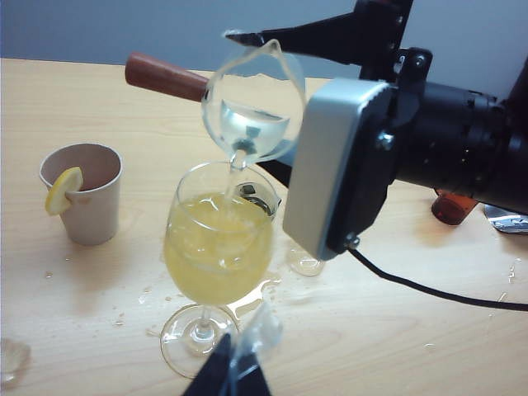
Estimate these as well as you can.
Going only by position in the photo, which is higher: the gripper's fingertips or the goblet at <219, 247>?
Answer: the goblet at <219, 247>
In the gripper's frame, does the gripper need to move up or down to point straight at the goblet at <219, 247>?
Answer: down
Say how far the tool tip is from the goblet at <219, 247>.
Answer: 14.8 cm
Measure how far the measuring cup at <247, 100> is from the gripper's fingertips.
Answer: 15.0 cm
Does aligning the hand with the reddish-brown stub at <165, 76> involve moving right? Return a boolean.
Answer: false
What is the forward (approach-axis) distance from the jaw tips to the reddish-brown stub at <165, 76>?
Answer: 15.8 cm
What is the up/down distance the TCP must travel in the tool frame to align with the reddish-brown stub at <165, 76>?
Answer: 3.6 cm up
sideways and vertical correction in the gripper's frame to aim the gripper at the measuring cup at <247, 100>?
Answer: 0.6 cm left, 2.5 cm up
